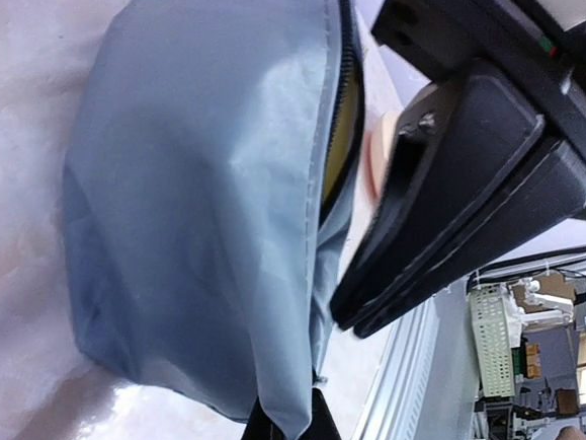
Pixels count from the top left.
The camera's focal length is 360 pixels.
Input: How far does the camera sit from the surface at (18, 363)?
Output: Maybe 8.7 centimetres.
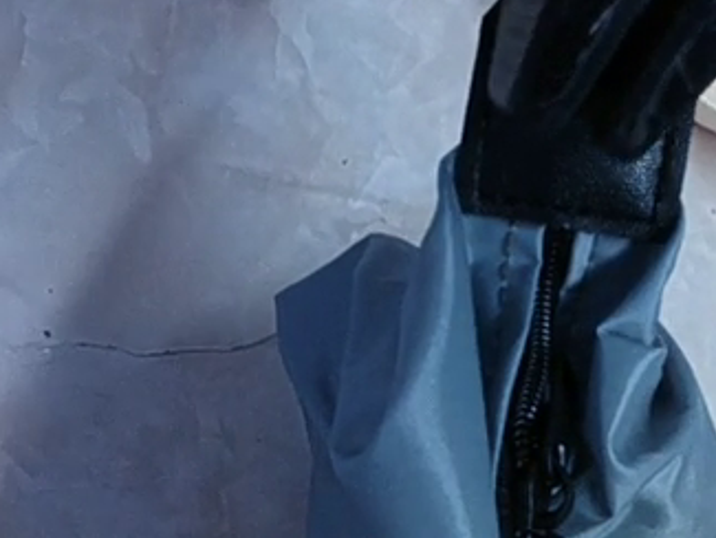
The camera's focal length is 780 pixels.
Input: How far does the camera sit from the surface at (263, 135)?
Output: Maybe 18.5 centimetres.
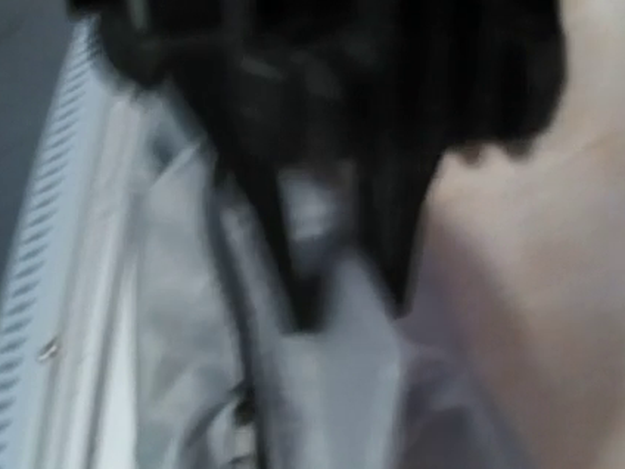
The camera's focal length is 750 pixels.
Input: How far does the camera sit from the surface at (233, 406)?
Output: Maybe 18.0 centimetres.
